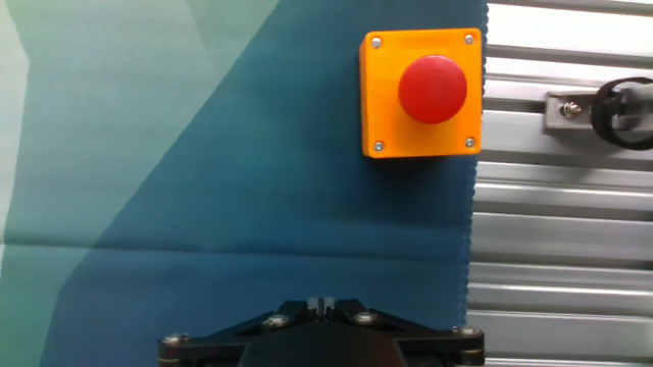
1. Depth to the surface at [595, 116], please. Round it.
0.33 m.
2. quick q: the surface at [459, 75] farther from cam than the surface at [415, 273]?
No.
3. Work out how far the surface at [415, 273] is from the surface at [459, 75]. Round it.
0.16 m.
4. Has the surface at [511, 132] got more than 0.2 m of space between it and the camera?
Yes.
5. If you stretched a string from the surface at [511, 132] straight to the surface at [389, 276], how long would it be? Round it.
0.15 m.
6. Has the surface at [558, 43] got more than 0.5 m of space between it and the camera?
No.
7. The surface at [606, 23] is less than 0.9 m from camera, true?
Yes.
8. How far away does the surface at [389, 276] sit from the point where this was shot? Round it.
0.36 m.
